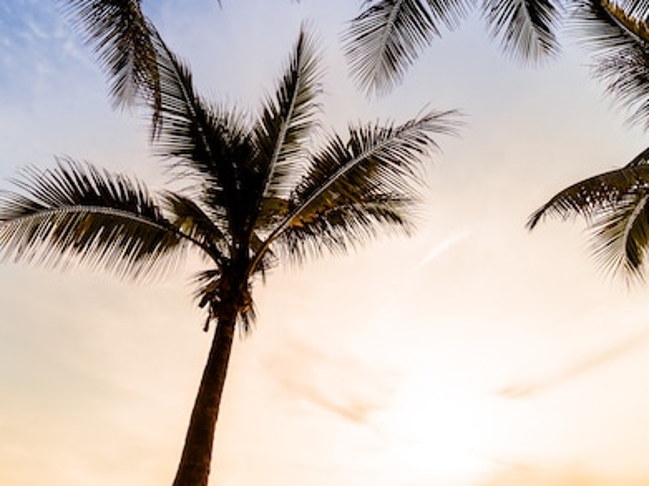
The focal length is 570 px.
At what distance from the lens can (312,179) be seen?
26.8ft

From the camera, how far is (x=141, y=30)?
6645 mm

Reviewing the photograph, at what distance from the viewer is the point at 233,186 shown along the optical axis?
8.28 metres

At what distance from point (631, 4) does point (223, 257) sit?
588cm

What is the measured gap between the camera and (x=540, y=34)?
6.48m

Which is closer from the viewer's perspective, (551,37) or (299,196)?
(551,37)

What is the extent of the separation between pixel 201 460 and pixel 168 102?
481 centimetres

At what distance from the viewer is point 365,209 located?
8620 mm

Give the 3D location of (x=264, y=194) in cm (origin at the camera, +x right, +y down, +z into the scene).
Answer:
(-90, -72, 843)

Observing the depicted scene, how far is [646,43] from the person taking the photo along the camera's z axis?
22.7 ft

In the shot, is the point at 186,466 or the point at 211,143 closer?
the point at 186,466

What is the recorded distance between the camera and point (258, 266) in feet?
27.9

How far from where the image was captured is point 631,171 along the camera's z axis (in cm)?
734

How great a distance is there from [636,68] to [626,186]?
1.47 m

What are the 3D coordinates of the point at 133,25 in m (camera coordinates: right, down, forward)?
(-2.30, -2.61, 6.60)

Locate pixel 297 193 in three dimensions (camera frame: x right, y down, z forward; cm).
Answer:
(-40, -73, 827)

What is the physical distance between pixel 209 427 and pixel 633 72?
263 inches

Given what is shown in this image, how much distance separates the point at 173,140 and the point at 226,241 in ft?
5.48

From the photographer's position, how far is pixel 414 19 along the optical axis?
20.8ft

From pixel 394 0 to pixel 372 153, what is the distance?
2.16 metres

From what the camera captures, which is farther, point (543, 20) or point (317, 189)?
point (317, 189)
